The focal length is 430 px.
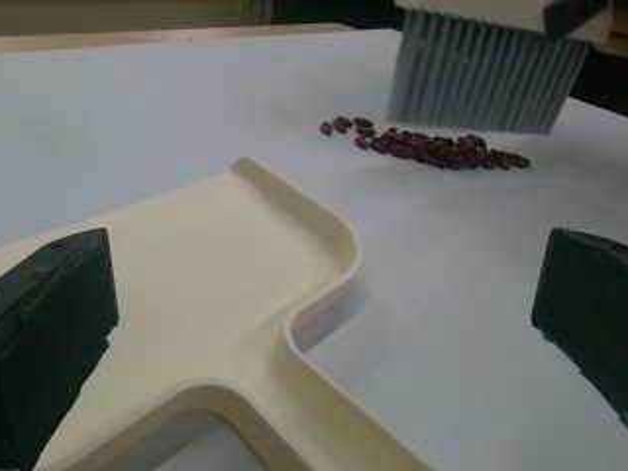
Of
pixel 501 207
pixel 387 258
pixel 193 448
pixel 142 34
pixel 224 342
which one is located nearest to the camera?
pixel 193 448

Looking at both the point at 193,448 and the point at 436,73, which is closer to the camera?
the point at 193,448

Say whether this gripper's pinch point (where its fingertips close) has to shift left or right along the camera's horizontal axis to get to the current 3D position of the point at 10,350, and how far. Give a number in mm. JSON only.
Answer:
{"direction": "left", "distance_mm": 41}

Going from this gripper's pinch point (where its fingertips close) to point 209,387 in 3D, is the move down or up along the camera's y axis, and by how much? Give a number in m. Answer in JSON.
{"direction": "down", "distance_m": 0.038}

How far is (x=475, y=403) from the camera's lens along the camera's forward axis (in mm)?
164

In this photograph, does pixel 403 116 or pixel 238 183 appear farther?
pixel 403 116

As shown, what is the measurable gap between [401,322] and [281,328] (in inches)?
2.52

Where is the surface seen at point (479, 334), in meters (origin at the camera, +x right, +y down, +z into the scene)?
(0.072, 0.044, 0.194)

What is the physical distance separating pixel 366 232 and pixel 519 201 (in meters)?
0.137

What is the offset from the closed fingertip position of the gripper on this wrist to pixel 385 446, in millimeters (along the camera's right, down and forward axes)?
(22, 58, 20)

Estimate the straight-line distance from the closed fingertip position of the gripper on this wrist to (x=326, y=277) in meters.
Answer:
0.085

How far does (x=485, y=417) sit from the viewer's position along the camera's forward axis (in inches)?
6.31

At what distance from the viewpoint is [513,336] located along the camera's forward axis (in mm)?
198

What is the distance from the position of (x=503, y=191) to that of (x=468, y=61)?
94mm

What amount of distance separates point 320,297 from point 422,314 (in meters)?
0.056

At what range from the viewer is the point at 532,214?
297 millimetres

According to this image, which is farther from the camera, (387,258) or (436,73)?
(436,73)

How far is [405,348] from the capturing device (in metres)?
0.177

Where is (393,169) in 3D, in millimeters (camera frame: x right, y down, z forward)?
(55, -46, 302)

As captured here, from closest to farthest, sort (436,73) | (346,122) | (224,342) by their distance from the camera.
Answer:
(224,342) → (436,73) → (346,122)

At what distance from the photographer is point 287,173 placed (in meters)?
0.264

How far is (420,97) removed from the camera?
0.278 meters

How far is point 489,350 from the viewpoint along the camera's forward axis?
187 millimetres

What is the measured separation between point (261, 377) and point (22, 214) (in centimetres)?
13.1

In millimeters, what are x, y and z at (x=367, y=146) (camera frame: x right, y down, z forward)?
(39, -66, 319)

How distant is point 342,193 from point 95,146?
148 millimetres

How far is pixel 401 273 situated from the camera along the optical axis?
0.214 metres
